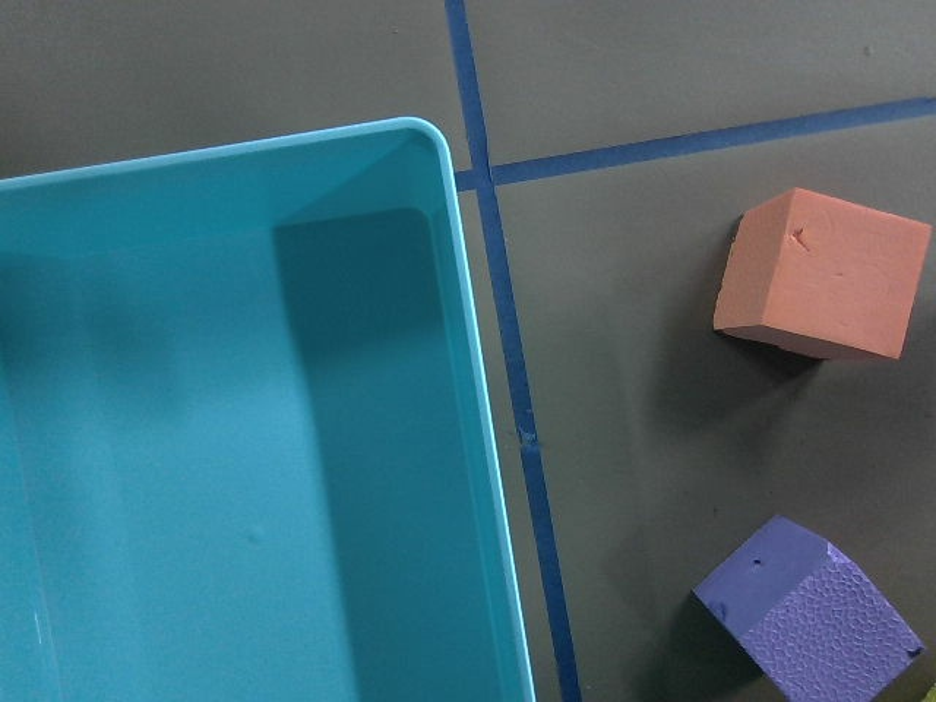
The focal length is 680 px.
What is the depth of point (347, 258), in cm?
34.5
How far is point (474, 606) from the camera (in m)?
0.35
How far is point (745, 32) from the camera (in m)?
0.35
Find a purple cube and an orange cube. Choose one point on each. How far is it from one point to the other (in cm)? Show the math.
Purple cube: at (812, 606), depth: about 29.9 cm
Orange cube: at (822, 272), depth: about 29.8 cm
Difference in the image plane: about 14.7 cm
Depth difference = 29.9 - 29.8 = 0.1 cm
Total distance = sqrt(difference in the image plane^2 + depth difference^2) = sqrt(14.7^2 + 0.1^2) = 14.7 cm
